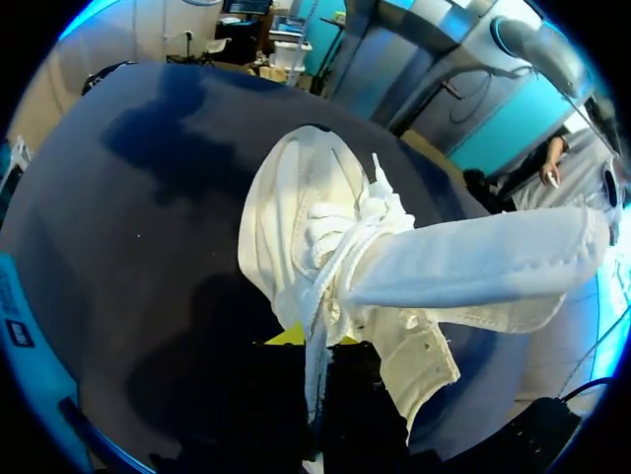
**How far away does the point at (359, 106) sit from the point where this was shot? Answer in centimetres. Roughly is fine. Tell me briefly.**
The camera is 59 cm from the point at (359, 106).

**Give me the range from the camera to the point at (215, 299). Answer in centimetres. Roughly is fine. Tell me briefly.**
Approximately 19 cm.

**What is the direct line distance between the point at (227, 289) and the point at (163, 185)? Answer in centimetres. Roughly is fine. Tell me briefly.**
It's about 16 cm.

